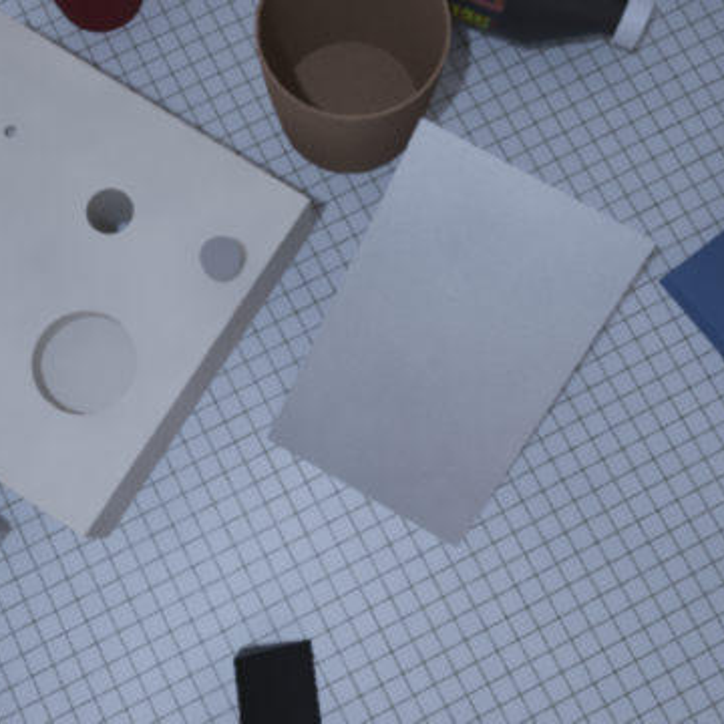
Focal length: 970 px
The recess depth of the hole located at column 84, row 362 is 0.6 in.
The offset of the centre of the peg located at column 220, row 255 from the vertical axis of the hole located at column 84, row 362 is 3.5 in.
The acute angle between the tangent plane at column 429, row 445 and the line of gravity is 53°.
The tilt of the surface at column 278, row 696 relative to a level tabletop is 49°.
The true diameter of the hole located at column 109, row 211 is 1.0 in.
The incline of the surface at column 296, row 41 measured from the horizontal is 84°.
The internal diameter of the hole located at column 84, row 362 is 2.2 in.
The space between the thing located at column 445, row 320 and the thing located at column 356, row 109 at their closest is 0.7 in.
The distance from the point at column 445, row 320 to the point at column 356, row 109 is 6.5 in.
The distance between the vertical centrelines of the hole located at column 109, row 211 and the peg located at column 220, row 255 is 2.6 in.
